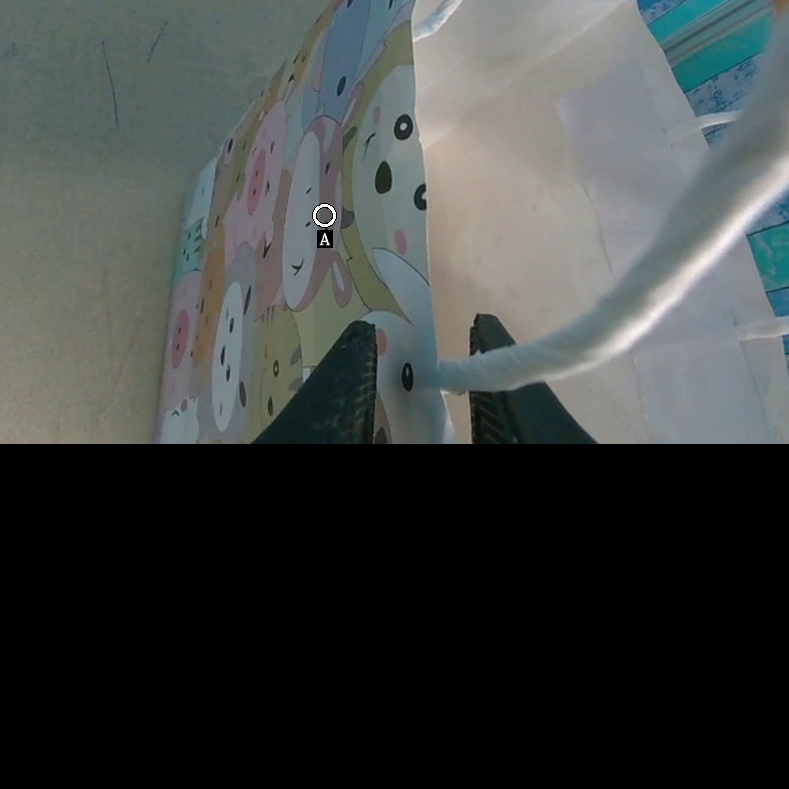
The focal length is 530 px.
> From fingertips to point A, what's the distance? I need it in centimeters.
About 5cm.
